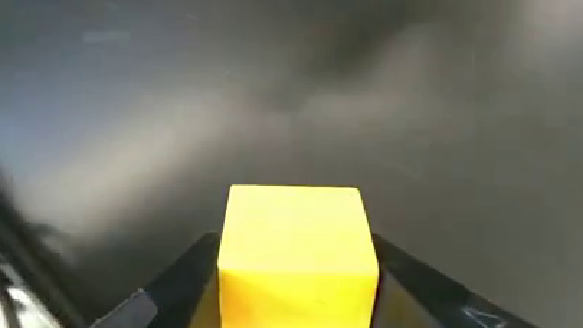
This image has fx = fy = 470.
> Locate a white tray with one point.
I don't see any white tray in this image.
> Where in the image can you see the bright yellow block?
(298,269)
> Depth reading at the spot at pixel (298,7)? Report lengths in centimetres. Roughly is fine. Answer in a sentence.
That's 18 cm.
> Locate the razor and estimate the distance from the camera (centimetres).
I can't see the razor here.
